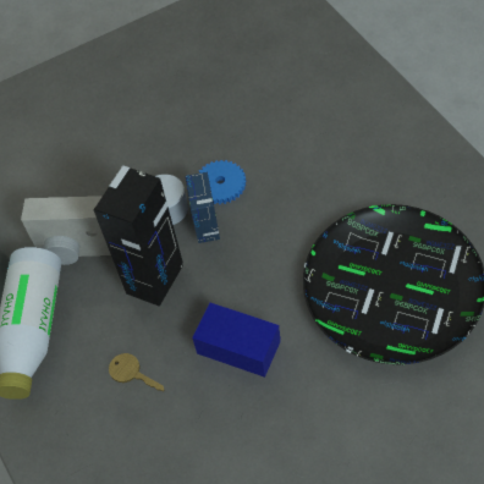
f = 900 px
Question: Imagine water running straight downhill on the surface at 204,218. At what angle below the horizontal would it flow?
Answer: 90 deg.

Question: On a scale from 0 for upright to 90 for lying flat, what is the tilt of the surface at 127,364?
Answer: 90 deg.

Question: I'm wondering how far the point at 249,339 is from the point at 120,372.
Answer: 12.6 cm.

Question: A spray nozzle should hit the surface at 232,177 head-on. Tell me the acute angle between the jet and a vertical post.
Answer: 0 deg.

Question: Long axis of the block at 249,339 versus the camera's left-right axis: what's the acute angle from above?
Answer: 23 deg.

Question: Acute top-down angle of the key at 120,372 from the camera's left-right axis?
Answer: 16 deg.

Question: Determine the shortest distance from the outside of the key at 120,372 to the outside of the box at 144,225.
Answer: 5.6 cm.

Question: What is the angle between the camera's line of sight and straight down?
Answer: 33 deg.

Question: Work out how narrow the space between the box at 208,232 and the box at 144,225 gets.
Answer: 2.8 cm.

